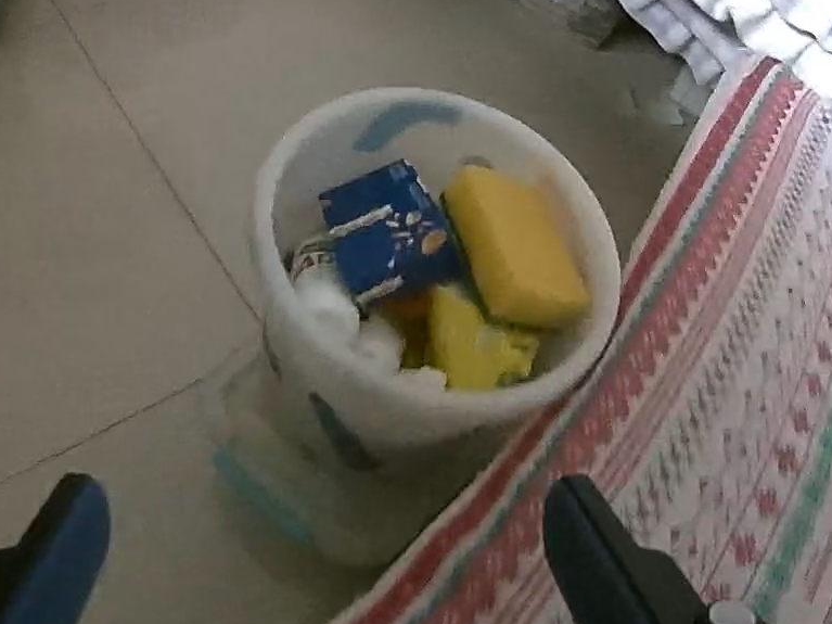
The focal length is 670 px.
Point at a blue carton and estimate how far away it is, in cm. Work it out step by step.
Pixel: (391, 233)
Endpoints: (334, 254), (444, 213)
Apparent size = sqrt((444 - 334)^2 + (254 - 213)^2) = 117 px
Actual size: about 6.0 cm
Distance = focal length * actual size / apparent size = 670 * 6.0 / 117 = 34.4 cm
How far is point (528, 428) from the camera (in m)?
0.288
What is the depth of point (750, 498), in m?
0.251
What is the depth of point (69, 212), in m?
0.662
